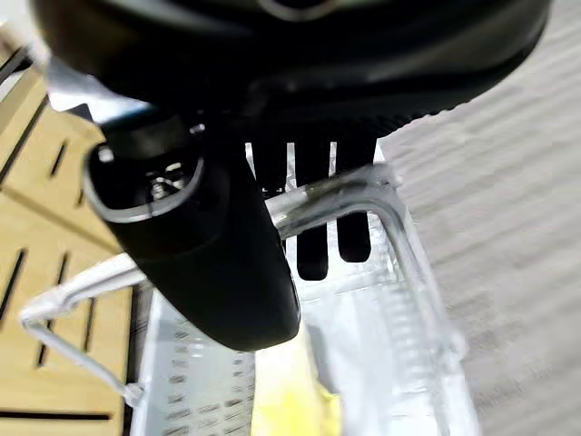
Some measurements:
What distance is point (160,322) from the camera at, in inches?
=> Approximately 10.2 inches.
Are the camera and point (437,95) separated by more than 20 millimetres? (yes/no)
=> Yes.
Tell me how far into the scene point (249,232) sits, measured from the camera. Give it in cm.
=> Approximately 6.0 centimetres.
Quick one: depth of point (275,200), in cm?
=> Approximately 9.5 centimetres.
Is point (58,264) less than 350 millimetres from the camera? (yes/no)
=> No.
